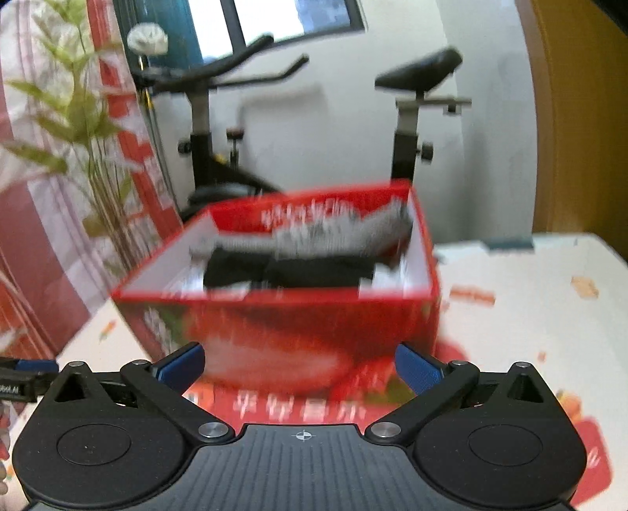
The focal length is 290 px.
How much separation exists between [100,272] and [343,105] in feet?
2.947

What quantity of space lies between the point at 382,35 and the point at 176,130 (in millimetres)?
876

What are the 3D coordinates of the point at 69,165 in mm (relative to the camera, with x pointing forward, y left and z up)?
(432, 478, 227)

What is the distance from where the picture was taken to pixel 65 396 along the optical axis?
61mm

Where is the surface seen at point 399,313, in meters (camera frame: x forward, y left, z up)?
(0.174, -0.061, -0.023)

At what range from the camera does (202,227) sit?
0.422 m

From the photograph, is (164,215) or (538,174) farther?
(164,215)

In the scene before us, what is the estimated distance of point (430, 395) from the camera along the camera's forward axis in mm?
69

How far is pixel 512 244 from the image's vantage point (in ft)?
1.310

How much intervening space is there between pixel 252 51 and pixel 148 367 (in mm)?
592

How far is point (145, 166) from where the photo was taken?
65.7 centimetres

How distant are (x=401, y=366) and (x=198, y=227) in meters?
0.370

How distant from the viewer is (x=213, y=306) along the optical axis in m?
0.216

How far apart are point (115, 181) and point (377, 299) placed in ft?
2.169

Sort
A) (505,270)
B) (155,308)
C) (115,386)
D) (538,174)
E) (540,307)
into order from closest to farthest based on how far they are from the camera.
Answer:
(115,386), (155,308), (540,307), (505,270), (538,174)

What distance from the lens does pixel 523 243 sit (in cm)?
39.3

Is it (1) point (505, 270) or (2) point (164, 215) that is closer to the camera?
(1) point (505, 270)

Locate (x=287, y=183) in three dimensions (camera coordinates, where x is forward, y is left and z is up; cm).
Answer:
(109.3, 5.1, 35.3)

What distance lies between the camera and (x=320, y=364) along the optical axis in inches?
8.74

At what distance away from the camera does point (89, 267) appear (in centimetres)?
50.0

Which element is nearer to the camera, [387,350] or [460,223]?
[387,350]

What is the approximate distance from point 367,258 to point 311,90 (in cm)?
86.6

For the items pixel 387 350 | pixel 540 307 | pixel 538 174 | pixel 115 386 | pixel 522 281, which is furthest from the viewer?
pixel 538 174
